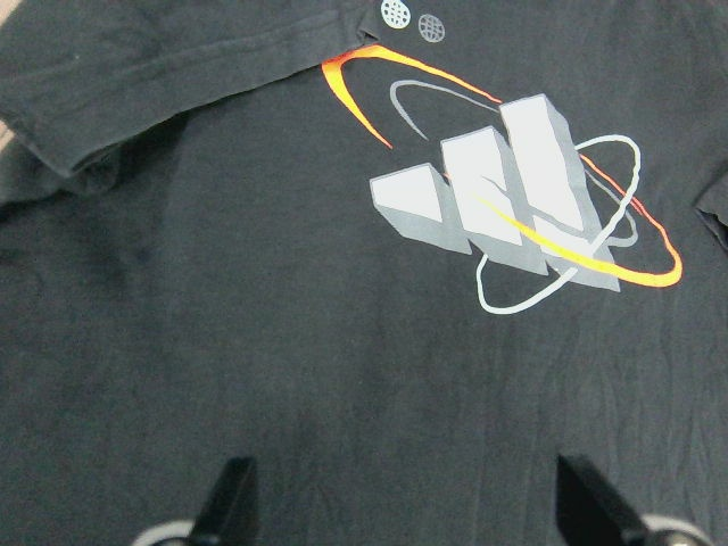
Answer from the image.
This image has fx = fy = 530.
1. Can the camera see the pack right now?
no
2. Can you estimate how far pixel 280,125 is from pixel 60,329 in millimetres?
136
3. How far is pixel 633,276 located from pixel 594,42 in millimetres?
161
